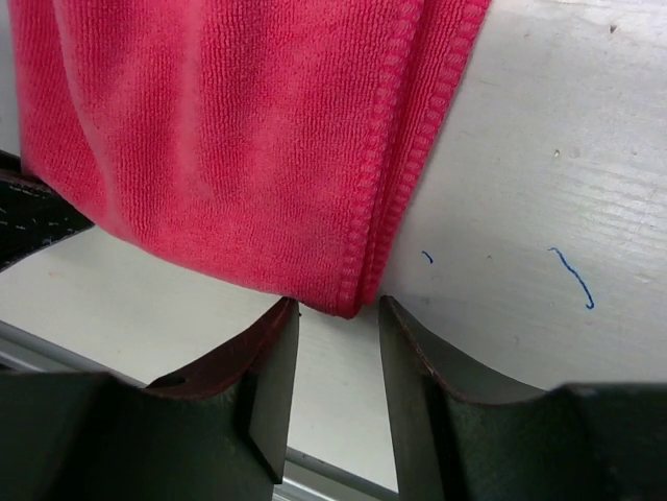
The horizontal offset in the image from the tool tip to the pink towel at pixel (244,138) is 29 mm to the left.
